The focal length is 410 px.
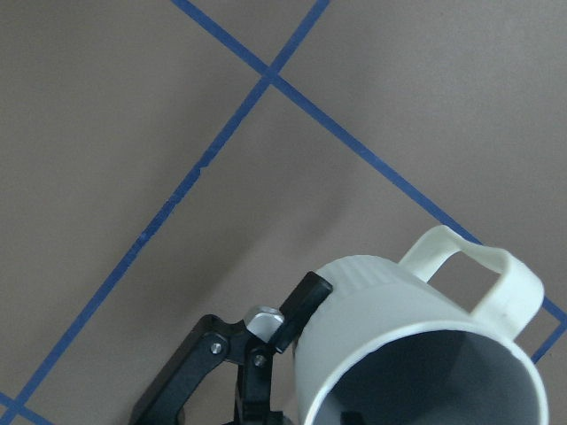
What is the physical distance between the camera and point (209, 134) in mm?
367

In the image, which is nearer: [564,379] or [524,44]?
[524,44]

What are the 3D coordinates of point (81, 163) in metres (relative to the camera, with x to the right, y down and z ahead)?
(-0.178, -0.045, 0.363)

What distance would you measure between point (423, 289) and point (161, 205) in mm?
256

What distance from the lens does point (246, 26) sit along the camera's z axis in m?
0.355

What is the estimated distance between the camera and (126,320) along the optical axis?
0.389m

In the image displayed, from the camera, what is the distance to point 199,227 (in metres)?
0.380

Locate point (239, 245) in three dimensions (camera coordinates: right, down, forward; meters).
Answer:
(-0.041, 0.029, 0.386)

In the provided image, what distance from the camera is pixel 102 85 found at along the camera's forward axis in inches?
13.92

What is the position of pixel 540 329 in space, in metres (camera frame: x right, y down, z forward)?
(0.266, 0.119, 0.426)

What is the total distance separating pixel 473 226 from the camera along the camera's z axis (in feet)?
1.317

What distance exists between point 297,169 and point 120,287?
0.197m

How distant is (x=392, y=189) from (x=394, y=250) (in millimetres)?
60

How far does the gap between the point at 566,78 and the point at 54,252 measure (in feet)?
1.642

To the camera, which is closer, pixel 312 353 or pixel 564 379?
pixel 312 353

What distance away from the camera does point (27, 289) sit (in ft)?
1.237

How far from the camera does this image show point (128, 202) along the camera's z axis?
371 mm

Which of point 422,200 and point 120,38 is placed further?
point 422,200

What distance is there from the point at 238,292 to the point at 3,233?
0.217 meters

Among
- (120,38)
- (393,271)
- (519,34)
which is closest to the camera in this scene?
(393,271)

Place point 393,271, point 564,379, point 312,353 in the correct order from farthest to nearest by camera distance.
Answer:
point 564,379, point 393,271, point 312,353

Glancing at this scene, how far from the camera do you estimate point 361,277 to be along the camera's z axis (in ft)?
0.697

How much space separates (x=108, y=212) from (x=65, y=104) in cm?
9.9
